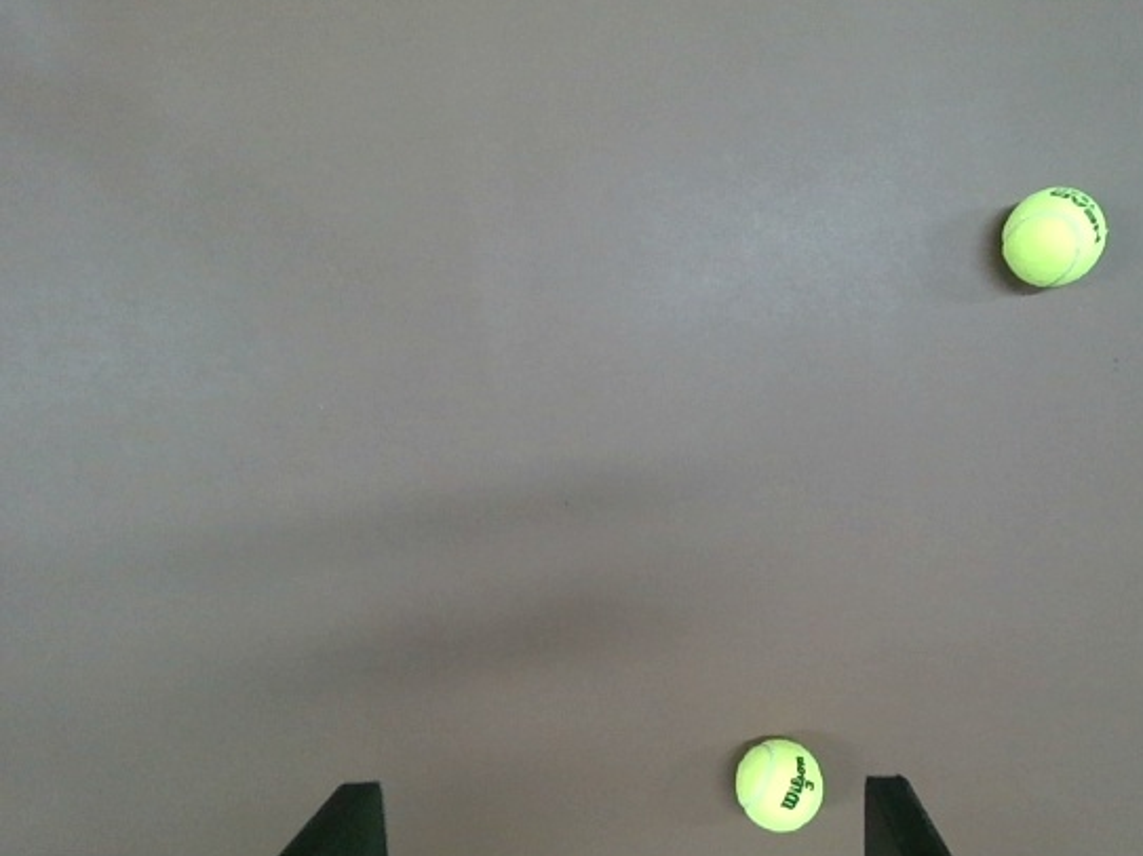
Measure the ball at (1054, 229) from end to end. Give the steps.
Actual size ≈ 6.4 cm
Endpoints: (1054, 188), (1054, 285)
Size in the image = 285 - 188 = 97 px
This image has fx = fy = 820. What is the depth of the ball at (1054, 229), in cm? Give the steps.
Distance from the camera = focal length * actual size / size in the image = 820 * 6.4 / 97 = 54.1 cm
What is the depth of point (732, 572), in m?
0.646
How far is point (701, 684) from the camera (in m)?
0.663
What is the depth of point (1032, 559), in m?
0.648
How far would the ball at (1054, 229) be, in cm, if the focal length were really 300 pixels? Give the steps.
Distance from the camera = focal length * actual size / size in the image = 300 * 6.4 / 97 = 19.8 cm
